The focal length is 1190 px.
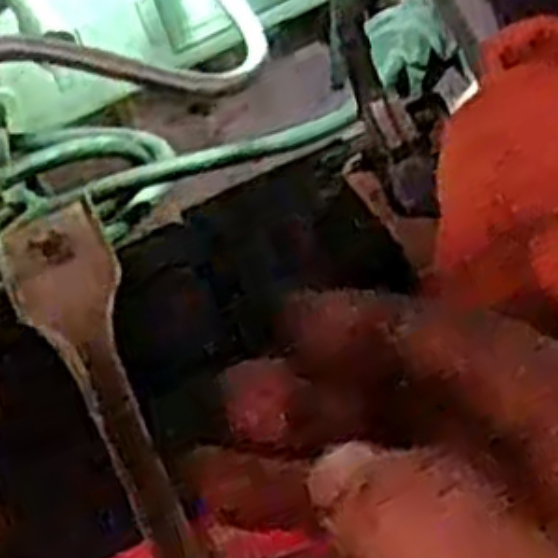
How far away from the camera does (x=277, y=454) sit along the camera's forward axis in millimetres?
244

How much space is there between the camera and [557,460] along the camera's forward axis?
0.193 meters

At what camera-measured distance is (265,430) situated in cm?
24.7

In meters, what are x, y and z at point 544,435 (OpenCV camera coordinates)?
(0.044, 0.026, 0.197)

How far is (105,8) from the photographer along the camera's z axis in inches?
19.00

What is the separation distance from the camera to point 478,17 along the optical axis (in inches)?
11.84

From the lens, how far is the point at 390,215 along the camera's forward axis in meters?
0.291

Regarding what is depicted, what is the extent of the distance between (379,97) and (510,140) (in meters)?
0.055

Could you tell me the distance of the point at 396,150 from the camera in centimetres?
30.0

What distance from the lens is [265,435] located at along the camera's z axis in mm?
246

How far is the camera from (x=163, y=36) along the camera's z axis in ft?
1.669

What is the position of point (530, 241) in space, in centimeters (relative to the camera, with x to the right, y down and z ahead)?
(5.2, -0.8, 24.5)

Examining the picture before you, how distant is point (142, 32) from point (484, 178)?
0.280m

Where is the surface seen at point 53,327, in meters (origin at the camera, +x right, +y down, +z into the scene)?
(-0.059, 0.013, 0.312)
